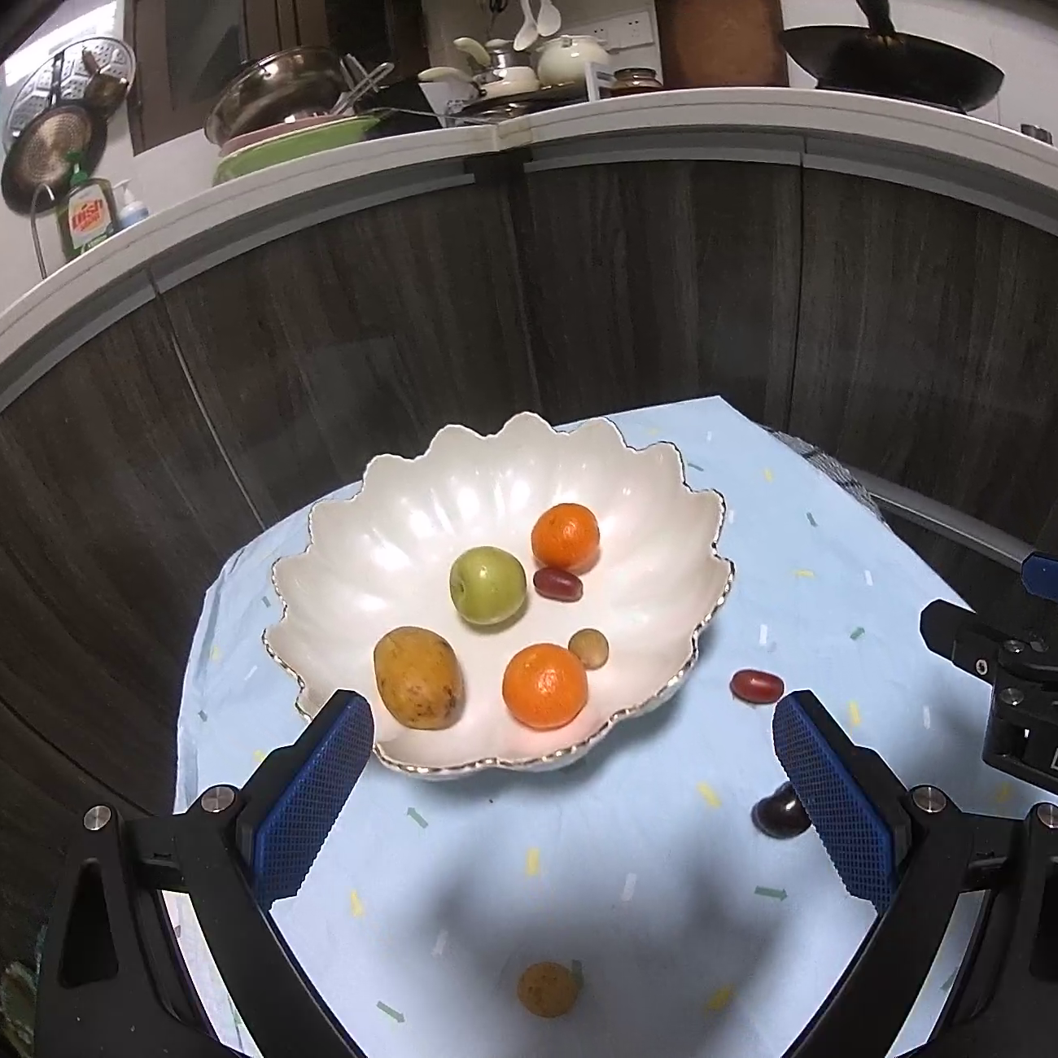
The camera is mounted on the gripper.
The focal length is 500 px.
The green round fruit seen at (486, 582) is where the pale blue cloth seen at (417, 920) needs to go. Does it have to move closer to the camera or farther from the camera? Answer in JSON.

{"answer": "farther"}

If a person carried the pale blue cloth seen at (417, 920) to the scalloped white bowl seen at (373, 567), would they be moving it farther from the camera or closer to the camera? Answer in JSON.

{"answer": "farther"}

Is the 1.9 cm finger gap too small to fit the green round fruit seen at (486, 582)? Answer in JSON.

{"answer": true}

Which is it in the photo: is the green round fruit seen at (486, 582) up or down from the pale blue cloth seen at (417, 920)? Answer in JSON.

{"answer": "up"}

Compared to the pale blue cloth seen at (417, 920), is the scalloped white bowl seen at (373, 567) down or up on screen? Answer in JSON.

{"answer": "up"}

